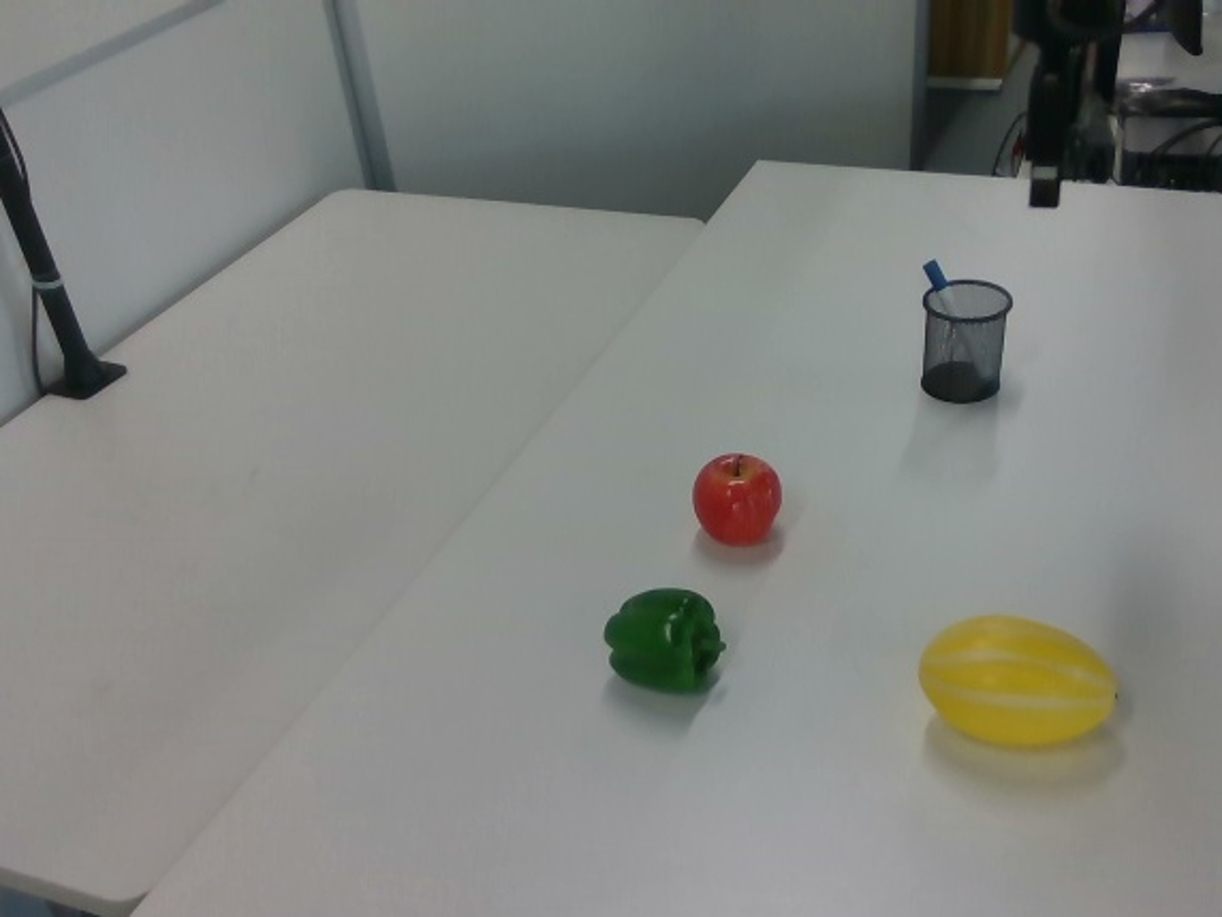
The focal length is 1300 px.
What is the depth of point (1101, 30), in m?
0.893
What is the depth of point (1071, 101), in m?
0.934
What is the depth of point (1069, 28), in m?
0.890
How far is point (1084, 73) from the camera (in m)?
0.922
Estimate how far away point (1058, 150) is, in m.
0.906
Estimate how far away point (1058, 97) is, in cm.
88.8
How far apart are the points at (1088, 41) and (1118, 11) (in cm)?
2.9
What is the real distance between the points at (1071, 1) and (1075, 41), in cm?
2.8
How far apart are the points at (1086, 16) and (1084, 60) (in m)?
0.061
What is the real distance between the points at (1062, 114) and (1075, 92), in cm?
4.2
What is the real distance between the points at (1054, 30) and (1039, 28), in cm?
1.1
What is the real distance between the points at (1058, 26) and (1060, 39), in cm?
0.9
